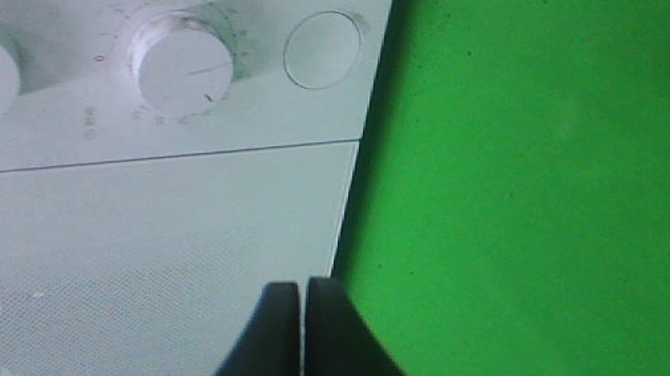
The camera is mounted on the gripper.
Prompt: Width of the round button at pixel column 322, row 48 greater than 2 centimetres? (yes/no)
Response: Yes

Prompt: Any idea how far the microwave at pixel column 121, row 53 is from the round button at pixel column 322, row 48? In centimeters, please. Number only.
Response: 8.2

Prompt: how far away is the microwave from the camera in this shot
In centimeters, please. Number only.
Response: 24.6

